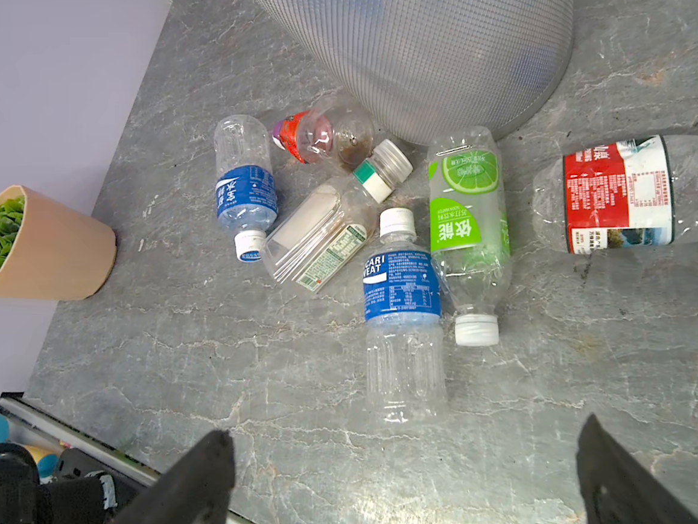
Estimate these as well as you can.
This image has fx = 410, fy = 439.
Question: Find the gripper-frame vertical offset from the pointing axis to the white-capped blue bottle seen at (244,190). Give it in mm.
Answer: 81 down

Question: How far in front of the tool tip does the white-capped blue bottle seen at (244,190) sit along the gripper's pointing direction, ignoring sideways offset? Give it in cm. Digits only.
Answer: 34.3

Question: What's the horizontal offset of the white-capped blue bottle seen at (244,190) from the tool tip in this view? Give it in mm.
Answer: 168 to the left

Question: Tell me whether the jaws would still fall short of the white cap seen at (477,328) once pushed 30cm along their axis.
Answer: no

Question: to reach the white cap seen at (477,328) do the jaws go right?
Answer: yes

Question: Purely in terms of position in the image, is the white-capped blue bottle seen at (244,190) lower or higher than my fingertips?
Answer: higher

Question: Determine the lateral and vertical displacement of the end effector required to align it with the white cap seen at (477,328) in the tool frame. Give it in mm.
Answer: 55 to the right, 111 down

